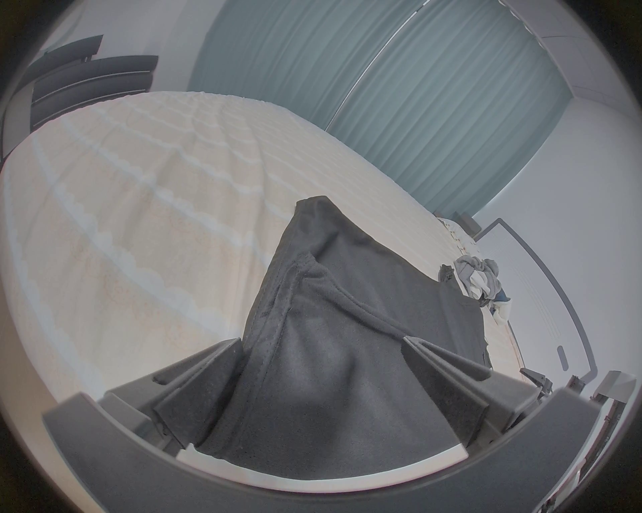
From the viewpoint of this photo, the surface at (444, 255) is 58.8 cm away.
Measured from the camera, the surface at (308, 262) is 16.2 cm away.
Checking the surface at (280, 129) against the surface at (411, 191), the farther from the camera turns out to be the surface at (411, 191).
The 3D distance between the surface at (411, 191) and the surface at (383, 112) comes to 76.5 cm.
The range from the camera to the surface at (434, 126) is 106.4 cm.
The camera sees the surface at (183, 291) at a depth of 10.1 cm.
